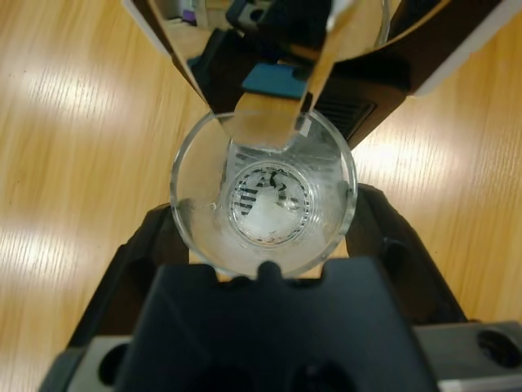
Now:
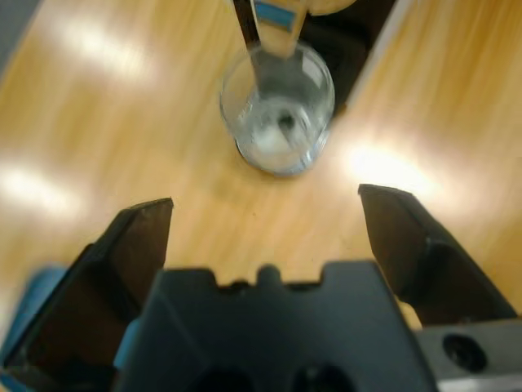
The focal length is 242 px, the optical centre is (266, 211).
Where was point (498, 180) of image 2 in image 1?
out of view
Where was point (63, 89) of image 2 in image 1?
[8, 202]
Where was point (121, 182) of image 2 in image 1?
hidden
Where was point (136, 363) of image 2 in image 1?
on the gripper
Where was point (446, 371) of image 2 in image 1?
on the gripper
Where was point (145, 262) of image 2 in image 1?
on the gripper
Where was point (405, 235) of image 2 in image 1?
on the gripper
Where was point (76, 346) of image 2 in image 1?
on the gripper
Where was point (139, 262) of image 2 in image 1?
on the gripper
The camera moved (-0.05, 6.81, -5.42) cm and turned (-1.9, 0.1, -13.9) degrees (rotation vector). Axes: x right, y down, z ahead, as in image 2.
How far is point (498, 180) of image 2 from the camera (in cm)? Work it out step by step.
Same point in image 1: out of view, so can't triangulate
Depth ≈ 23.9 cm
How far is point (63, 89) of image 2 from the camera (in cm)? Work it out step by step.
Same point in image 1: (8, 202)
Lens distortion: too large to triangulate
Depth ≈ 27.9 cm
